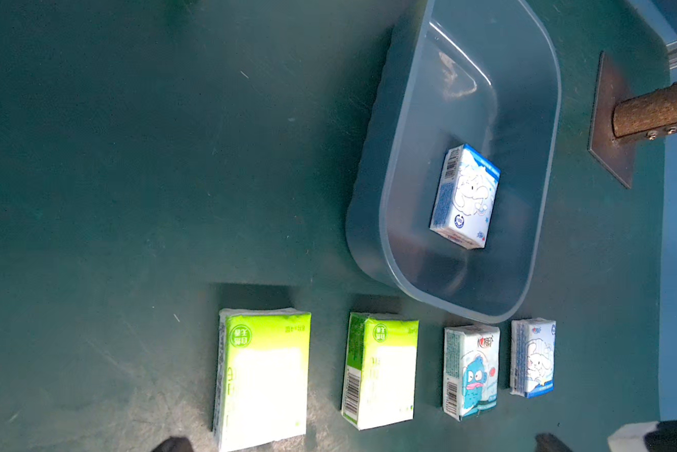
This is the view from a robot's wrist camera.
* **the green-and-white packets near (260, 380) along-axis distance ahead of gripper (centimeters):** 7.9
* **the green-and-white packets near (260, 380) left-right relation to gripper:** left
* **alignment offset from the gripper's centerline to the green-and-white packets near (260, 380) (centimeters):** 5.9 left and 6.8 down
